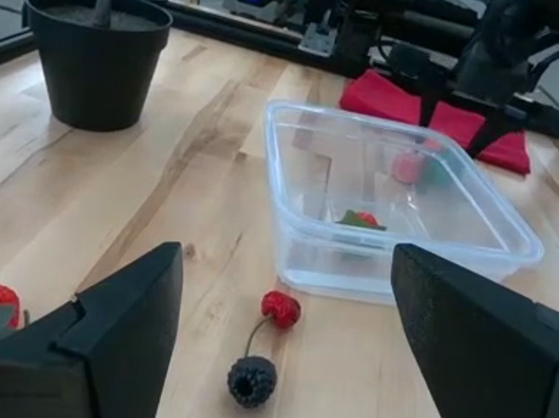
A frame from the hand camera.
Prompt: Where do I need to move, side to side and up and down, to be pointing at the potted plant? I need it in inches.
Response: Correction is 4.8 inches to the left and 1.7 inches up.

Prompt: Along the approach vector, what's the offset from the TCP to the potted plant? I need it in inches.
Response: Something like 10.8 inches.

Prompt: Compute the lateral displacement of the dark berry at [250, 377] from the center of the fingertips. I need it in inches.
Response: Something like 0.3 inches to the left.

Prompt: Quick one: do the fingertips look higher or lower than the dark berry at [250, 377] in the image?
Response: In the image, the fingertips appear higher than the dark berry at [250, 377].

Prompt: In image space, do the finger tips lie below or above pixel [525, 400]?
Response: In the picture, the finger tips are above pixel [525, 400].

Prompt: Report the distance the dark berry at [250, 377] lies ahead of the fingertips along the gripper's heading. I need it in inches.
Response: Estimated 3.3 inches.

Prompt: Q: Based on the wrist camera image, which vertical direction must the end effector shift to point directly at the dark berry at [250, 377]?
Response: Down, in its own frame.

